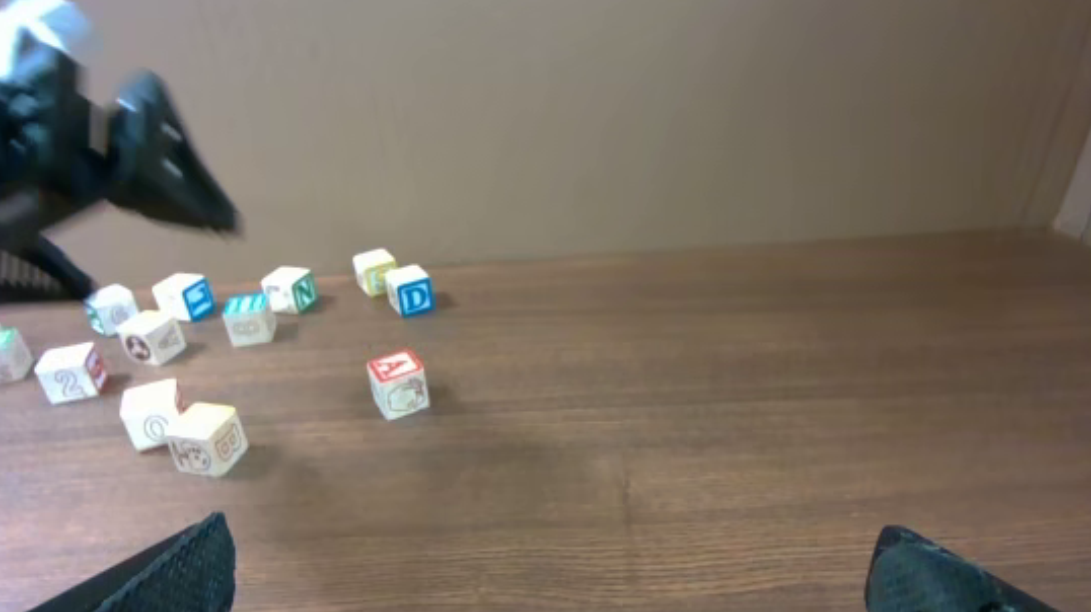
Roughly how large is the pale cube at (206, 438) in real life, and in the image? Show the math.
True size: about 4.1 cm
Opposite edges: (206, 404), (206, 475)
Size in pixels = 475 - 404 = 71 px
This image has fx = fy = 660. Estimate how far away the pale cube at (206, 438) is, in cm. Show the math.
Depth = focal length * true size / size in pixels = 660 * 4.1 / 71 = 38.1 cm
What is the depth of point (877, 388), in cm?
43.1
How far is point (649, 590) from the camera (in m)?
0.302
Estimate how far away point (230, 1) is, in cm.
51.5
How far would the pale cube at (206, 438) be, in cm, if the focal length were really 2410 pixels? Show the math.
Depth = focal length * true size / size in pixels = 2410 * 4.1 / 71 = 139.2 cm
